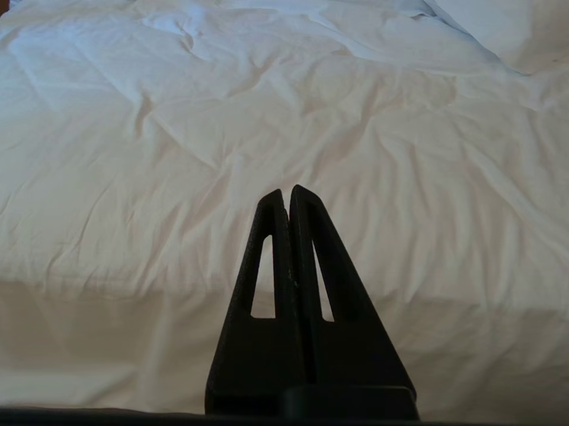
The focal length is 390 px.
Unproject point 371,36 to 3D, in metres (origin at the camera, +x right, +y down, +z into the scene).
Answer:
(0.163, -0.334, 0.745)

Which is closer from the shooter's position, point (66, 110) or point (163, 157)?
point (163, 157)

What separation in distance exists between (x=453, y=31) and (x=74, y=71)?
2.265 feet

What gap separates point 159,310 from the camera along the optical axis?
1.222 ft

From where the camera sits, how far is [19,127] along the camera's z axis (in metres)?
0.493

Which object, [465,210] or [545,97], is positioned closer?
[465,210]

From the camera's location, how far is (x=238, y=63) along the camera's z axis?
654mm

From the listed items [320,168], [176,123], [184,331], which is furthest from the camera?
[176,123]

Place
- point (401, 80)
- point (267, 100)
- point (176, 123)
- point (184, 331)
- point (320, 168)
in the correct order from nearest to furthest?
point (184, 331), point (320, 168), point (176, 123), point (267, 100), point (401, 80)

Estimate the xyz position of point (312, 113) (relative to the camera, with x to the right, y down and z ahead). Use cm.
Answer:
(3.6, -13.4, 52.8)

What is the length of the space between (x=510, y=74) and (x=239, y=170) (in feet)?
1.523

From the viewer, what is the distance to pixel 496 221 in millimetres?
391

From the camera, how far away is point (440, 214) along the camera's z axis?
0.393 metres

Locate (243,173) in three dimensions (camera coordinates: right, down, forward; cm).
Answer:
(-4.7, -4.4, 43.0)

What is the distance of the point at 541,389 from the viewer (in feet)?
1.280

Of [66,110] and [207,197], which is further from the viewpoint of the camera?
[66,110]

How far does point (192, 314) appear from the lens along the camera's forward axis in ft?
1.215

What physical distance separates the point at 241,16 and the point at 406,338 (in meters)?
0.733

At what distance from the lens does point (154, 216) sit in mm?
388

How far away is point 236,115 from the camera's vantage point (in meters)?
0.525

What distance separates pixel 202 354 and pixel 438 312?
23.7 cm

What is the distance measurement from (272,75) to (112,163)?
302 millimetres

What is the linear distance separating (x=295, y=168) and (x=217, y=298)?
0.169 meters
